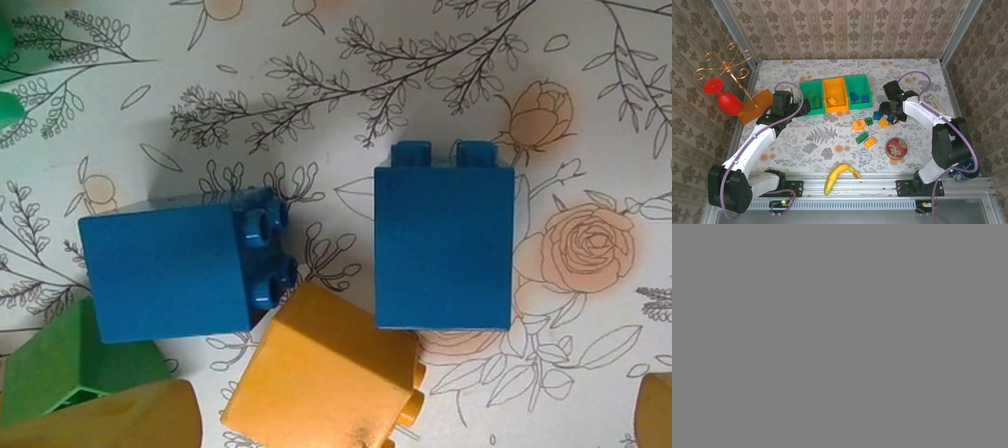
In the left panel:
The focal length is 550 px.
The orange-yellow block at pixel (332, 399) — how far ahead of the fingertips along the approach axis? Roughly 2.9 centimeters
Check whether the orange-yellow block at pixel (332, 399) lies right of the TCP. No
